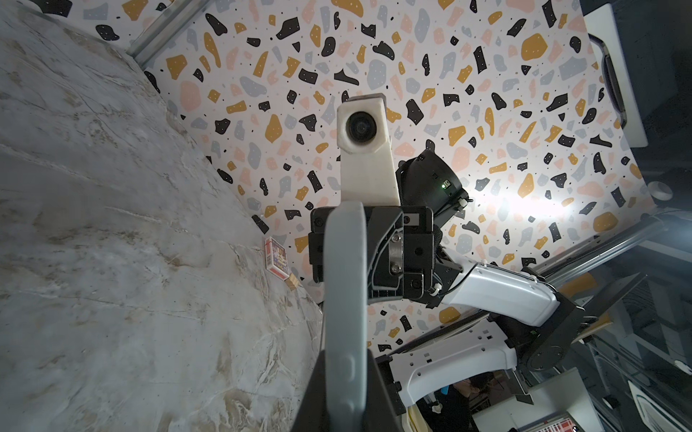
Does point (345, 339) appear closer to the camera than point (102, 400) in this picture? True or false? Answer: true
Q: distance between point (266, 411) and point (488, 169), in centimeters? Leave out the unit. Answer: 72.9
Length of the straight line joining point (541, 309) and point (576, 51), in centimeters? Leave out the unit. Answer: 66.8
